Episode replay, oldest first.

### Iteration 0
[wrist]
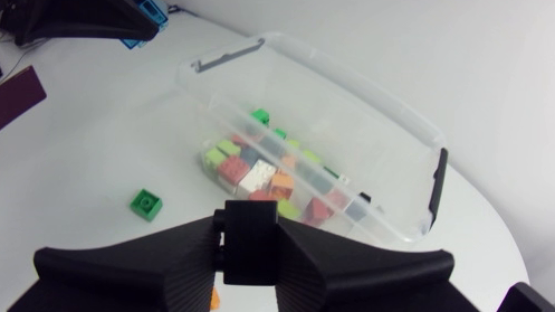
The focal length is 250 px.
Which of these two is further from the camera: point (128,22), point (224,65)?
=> point (224,65)
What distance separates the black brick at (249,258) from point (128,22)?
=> 4.6 in

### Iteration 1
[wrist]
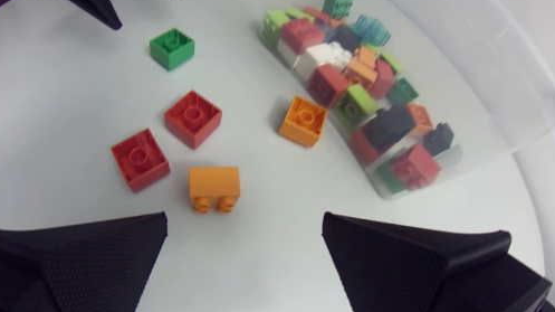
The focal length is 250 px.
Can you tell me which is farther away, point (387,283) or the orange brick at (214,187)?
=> the orange brick at (214,187)
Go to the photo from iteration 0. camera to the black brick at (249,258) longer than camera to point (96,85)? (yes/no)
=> no
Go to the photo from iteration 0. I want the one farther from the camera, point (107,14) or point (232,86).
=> point (232,86)

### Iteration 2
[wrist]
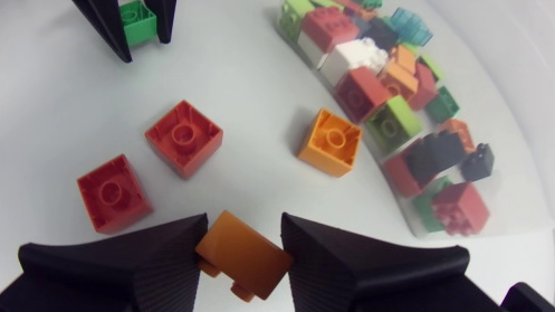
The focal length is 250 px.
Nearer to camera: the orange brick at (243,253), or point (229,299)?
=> the orange brick at (243,253)
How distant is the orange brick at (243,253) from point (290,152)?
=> 3.8 in
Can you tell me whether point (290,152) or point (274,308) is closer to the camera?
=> point (274,308)
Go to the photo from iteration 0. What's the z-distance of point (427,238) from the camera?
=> 15.0 in

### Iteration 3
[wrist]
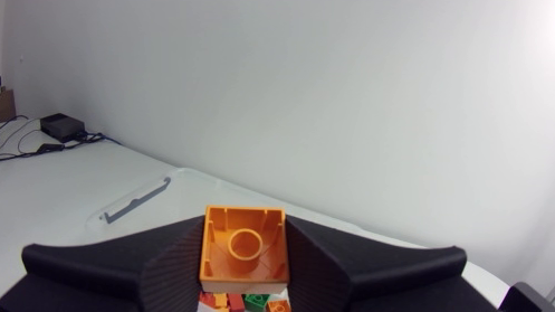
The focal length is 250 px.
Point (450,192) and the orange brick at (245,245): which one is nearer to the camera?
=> the orange brick at (245,245)
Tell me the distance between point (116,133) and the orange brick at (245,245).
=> 35.1 in
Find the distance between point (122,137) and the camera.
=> 30.5 in

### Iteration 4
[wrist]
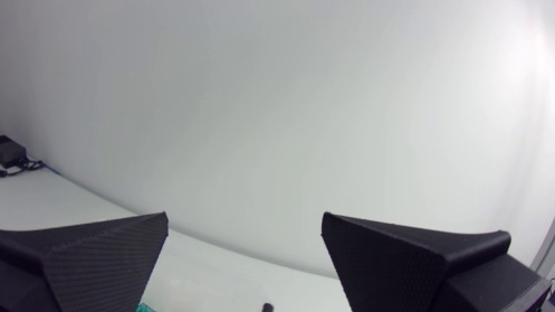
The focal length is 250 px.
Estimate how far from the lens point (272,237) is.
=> 24.0 in
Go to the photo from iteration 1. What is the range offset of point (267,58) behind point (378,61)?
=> 3.8 in

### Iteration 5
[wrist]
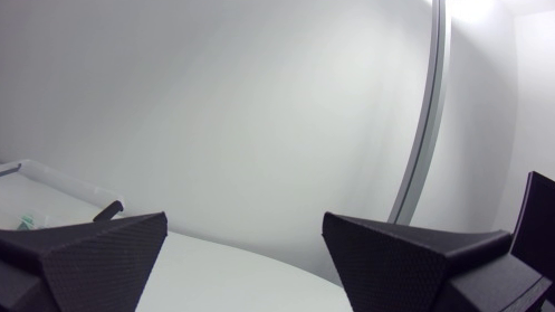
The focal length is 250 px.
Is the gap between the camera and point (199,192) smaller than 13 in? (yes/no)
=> no
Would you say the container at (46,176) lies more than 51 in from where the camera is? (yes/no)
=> no
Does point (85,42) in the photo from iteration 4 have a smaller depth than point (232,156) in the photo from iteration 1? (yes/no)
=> no
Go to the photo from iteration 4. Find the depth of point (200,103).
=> 21.4 in
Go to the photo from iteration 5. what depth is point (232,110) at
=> 28.9 in
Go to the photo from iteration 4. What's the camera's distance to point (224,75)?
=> 20.6 in
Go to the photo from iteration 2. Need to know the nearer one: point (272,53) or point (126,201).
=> point (126,201)
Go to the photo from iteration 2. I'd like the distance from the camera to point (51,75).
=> 5.5 in
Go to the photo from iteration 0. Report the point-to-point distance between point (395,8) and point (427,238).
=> 18.1 in
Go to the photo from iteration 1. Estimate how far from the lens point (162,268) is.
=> 5.7 in
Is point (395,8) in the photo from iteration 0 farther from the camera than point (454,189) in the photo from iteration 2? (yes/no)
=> yes
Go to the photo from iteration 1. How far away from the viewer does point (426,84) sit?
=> 5.3 in
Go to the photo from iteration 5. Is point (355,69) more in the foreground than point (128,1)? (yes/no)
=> no
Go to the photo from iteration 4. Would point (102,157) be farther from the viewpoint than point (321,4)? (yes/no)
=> yes
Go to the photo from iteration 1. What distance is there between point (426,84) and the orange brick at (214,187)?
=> 5.8 in
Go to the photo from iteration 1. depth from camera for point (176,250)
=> 6.0 in
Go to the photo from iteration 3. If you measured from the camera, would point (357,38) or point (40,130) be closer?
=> point (357,38)
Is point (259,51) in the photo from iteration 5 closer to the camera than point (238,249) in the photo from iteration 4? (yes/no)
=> no
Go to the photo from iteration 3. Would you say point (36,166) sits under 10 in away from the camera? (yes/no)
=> no
